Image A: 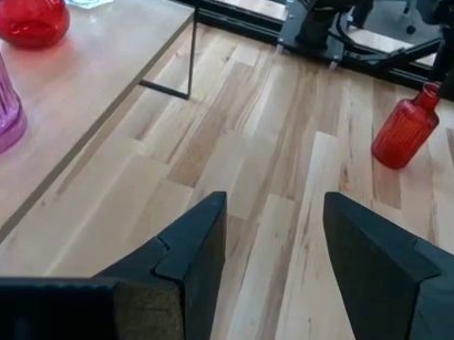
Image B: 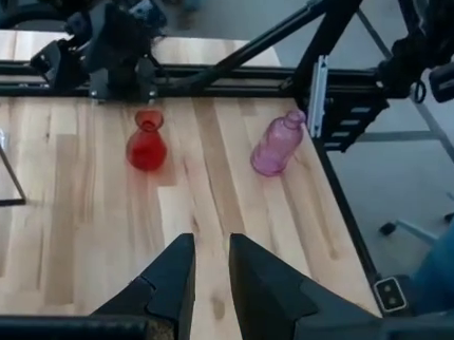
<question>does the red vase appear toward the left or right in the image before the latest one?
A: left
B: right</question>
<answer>B</answer>
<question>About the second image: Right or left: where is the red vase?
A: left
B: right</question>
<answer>A</answer>
